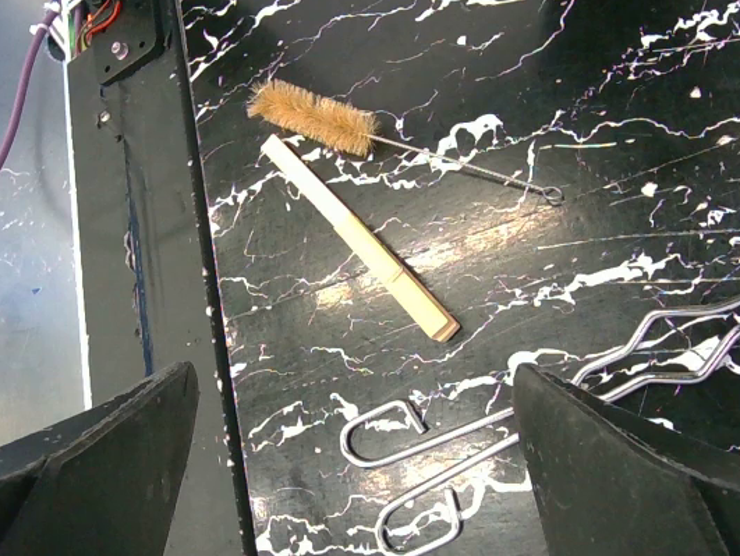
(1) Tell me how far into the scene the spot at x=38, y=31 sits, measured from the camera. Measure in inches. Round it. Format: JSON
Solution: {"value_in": 20}
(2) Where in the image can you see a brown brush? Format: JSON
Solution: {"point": [312, 116]}
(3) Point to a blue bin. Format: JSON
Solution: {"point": null}
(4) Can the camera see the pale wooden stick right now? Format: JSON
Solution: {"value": true}
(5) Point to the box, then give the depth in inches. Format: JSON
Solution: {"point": null, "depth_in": null}
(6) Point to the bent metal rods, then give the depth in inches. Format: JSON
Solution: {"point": [455, 434], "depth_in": 11}
